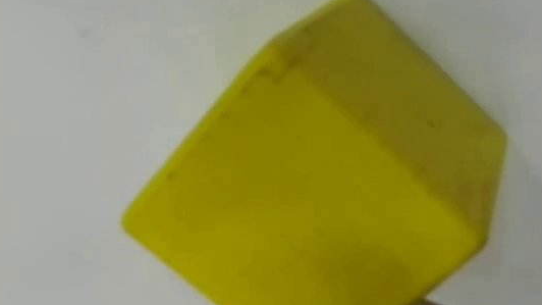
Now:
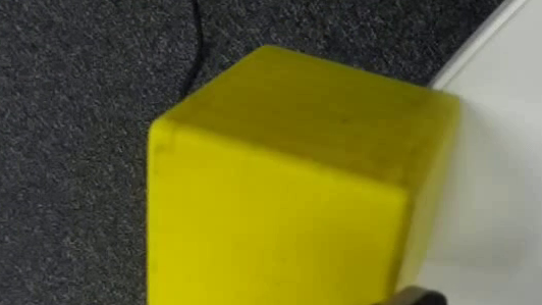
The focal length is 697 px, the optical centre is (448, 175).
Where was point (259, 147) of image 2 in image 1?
moved
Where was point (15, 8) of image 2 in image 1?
out of view
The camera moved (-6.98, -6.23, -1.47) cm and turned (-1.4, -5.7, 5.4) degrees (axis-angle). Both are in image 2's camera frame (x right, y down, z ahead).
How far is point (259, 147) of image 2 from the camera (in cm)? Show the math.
Same point in image 1: it moved, so can't triangulate
Estimated depth ≈ 14.1 cm
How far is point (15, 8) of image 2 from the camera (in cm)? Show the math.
Same point in image 1: out of view, so can't triangulate
Estimated depth ≈ 102.8 cm
